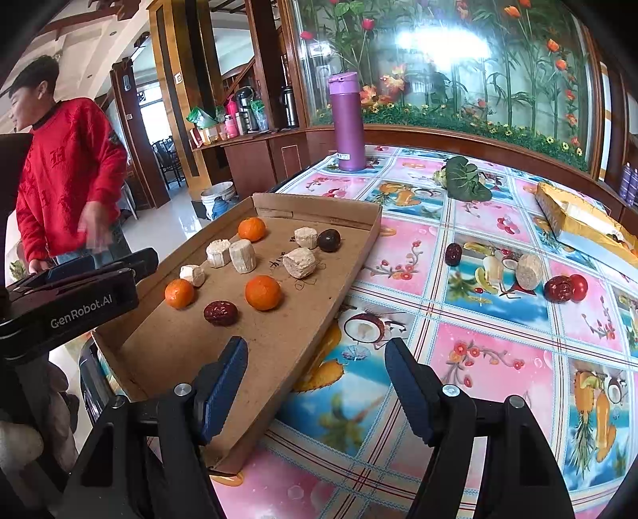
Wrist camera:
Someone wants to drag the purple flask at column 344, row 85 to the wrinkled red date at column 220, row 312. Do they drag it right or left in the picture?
Left.
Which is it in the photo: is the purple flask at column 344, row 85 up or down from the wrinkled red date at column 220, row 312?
Up.
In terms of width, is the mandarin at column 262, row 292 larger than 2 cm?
Yes.
